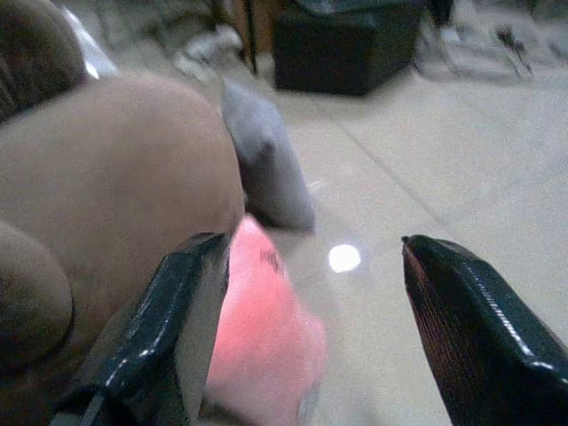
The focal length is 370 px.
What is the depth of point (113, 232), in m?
0.54
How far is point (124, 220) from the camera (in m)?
0.55
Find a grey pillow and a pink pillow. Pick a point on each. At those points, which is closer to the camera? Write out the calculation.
Grey pillow: at (279, 200), depth ≈ 87.9 cm
Pink pillow: at (267, 367), depth ≈ 55.4 cm
Depths: 55.4 < 87.9
Closer: pink pillow
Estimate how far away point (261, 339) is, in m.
0.54
